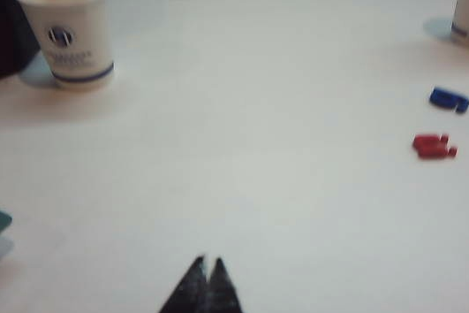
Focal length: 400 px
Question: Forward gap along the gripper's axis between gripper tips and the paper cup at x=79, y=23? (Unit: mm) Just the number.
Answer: 255

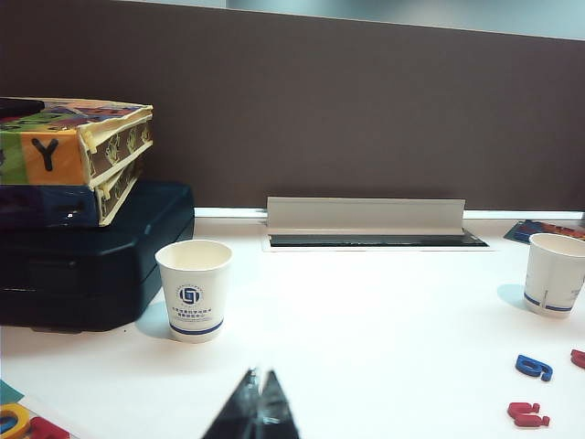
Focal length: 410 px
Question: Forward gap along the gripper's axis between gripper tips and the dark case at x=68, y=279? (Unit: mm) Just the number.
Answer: 257

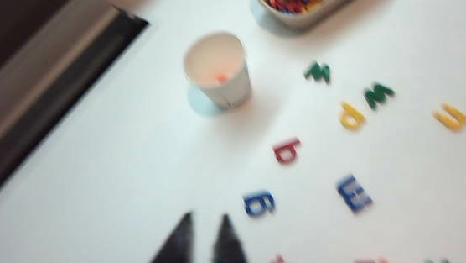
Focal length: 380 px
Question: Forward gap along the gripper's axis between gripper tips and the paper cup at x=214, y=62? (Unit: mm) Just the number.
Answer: 342

